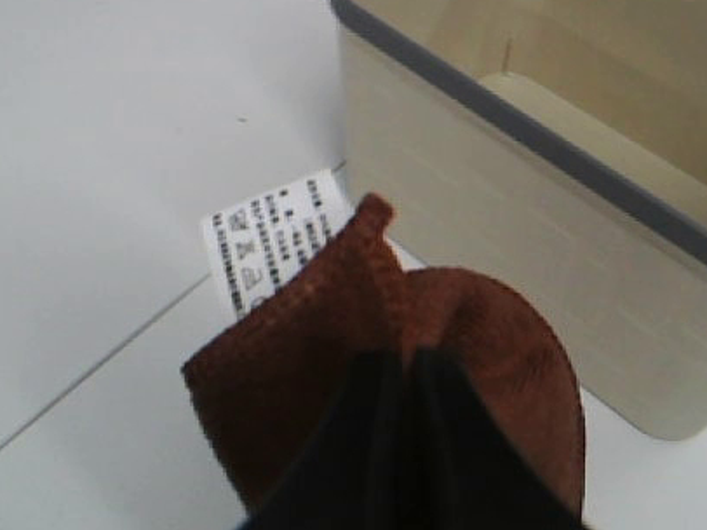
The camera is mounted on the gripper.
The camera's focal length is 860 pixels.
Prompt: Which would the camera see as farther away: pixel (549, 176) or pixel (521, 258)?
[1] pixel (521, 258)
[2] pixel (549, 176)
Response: 1

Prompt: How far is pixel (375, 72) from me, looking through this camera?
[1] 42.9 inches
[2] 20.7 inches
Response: 2

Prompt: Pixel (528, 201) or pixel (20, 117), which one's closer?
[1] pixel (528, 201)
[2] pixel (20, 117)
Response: 1

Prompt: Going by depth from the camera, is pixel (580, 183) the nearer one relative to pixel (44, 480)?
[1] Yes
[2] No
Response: 1

